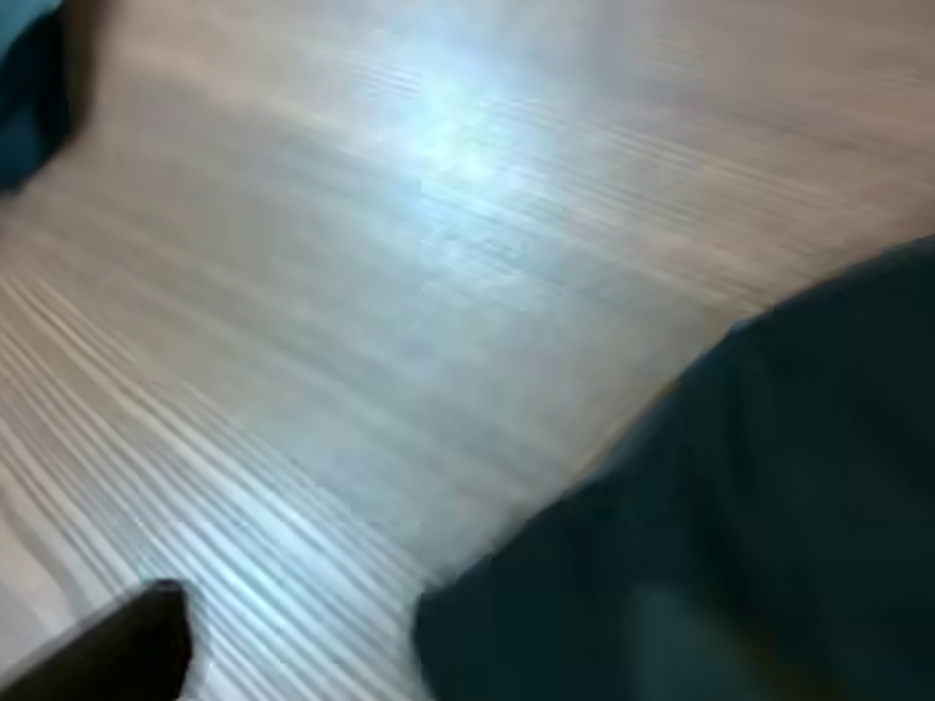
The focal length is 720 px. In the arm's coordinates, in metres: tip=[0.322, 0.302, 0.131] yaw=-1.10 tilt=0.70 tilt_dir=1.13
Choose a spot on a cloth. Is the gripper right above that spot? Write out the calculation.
Cloth: at (825, 576)
Spot straight below the gripper: (624, 510)
Gap right in the picture: about 0.053 m
Gap up in the picture: about -0.015 m
Picture right, in the arm's axes = (cos(yaw), sin(yaw)) = (cos(-1.10), sin(-1.10)) = (0.454, -0.891)
Picture up, in the arm's axes = (-sin(yaw), cos(yaw)) = (0.891, 0.454)
Move = gap right * picture right + gap up * picture up = 0.053 * (0.454, -0.891) + (-0.015) * (0.891, 0.454) = (0.011, -0.054) m
Target = tip + move = (0.322, 0.302) + (0.011, -0.054) = (0.333, 0.248) m
Distance to move = sqrt(0.011^2 + (-0.054)^2) = 0.055 m
Lined up (within 0.02 m)? 0.055 >= 0.02, so no
